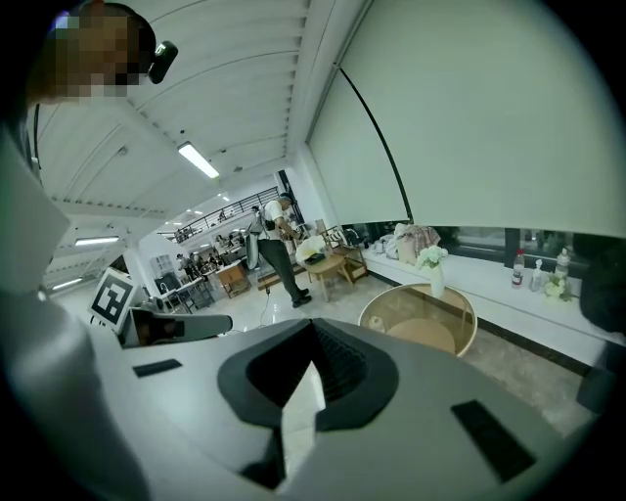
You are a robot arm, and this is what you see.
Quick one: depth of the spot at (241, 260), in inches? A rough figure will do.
151

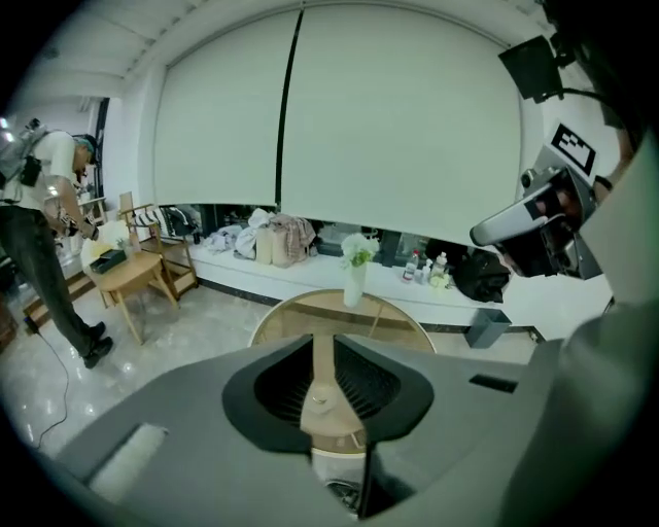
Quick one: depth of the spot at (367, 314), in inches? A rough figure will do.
28

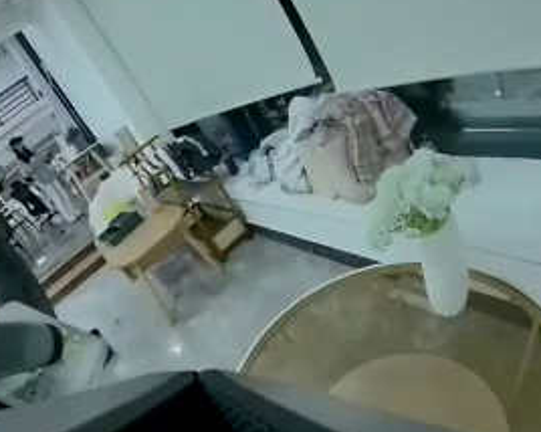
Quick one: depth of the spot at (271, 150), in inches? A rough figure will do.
63

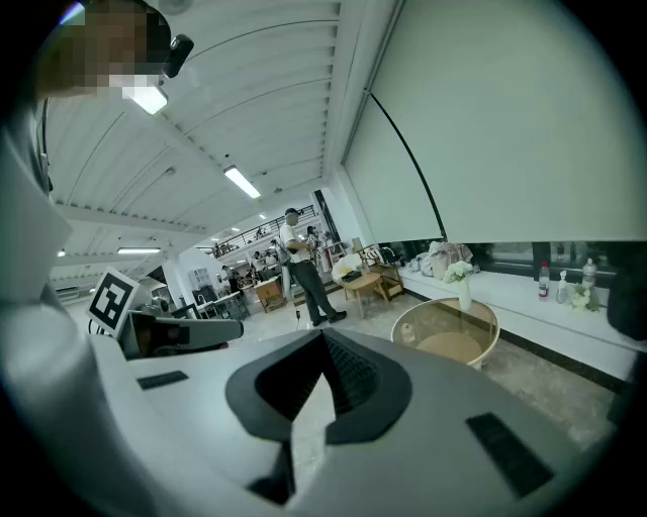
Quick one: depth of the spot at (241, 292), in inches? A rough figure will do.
167

